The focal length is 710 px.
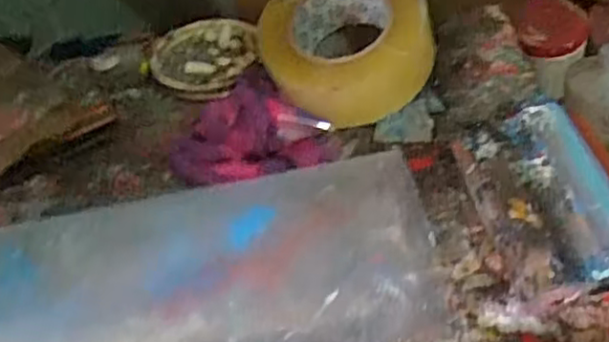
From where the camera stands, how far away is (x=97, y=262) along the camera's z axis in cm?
38.9

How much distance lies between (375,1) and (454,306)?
262mm

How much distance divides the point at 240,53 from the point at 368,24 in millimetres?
122

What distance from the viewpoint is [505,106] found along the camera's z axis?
0.557 metres

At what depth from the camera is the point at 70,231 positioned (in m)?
0.406

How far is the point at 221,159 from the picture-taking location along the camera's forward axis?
1.721ft

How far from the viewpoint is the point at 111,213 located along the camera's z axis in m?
0.416

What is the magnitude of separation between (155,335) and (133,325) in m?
0.013

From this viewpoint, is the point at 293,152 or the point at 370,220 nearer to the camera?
the point at 370,220

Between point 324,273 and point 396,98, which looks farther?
point 396,98

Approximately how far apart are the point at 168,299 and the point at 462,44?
1.179 feet

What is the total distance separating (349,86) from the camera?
52.1cm

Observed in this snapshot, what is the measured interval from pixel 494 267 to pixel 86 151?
315 mm

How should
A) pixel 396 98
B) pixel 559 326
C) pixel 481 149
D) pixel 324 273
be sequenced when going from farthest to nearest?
pixel 396 98, pixel 481 149, pixel 559 326, pixel 324 273

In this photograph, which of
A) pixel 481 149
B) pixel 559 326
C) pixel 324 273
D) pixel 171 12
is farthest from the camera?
pixel 171 12

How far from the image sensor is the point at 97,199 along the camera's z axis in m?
0.552

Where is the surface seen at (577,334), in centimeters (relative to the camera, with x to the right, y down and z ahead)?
(16.2, 9.7, 40.2)

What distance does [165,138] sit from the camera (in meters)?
0.578

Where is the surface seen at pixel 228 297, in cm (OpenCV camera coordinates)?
(-3.6, 6.3, 36.1)

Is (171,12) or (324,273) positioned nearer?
(324,273)

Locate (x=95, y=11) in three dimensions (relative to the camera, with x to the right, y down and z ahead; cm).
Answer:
(-27.7, -21.5, 100.7)

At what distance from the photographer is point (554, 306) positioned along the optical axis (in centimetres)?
41.2

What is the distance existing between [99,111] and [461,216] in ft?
0.973
